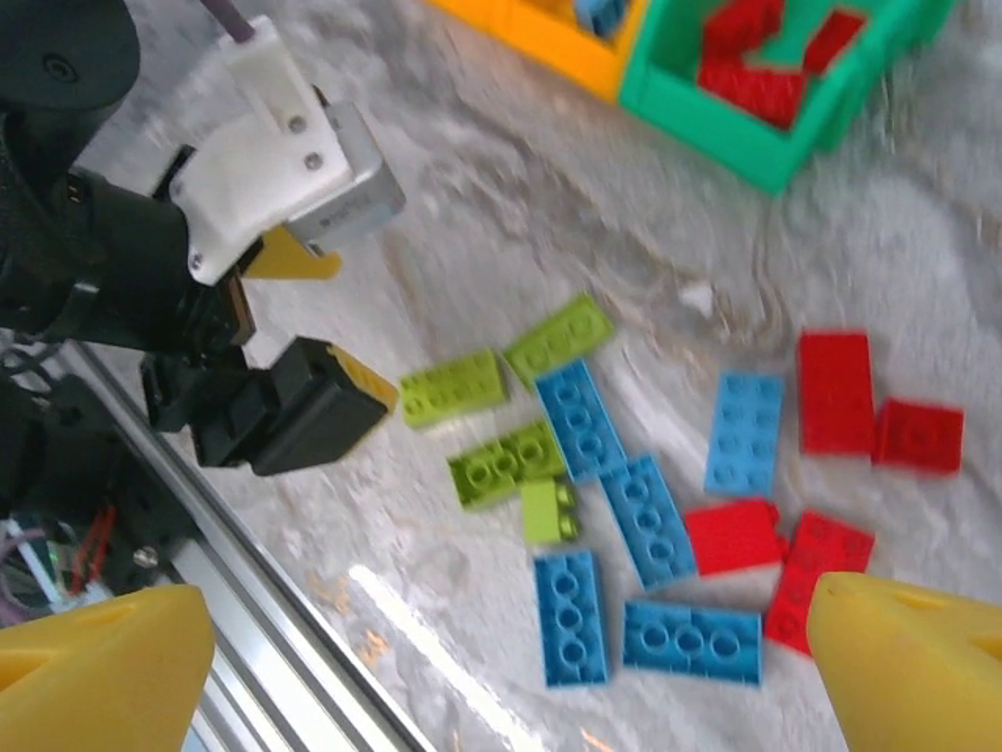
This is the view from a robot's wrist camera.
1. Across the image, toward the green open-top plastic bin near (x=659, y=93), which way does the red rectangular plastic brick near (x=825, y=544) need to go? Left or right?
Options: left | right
left
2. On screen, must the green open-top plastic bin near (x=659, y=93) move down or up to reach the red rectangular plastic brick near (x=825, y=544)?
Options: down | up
down
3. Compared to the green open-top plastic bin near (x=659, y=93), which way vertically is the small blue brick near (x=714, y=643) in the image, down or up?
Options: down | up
down
